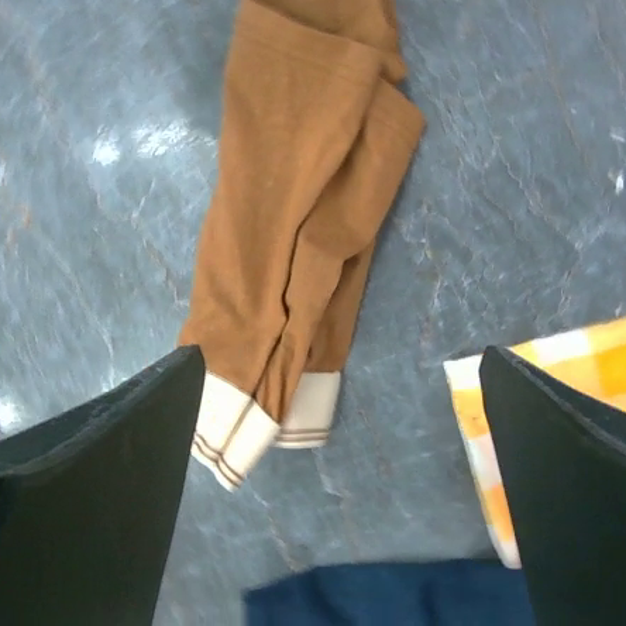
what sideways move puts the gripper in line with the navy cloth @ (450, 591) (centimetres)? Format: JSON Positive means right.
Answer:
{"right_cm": 5.4}
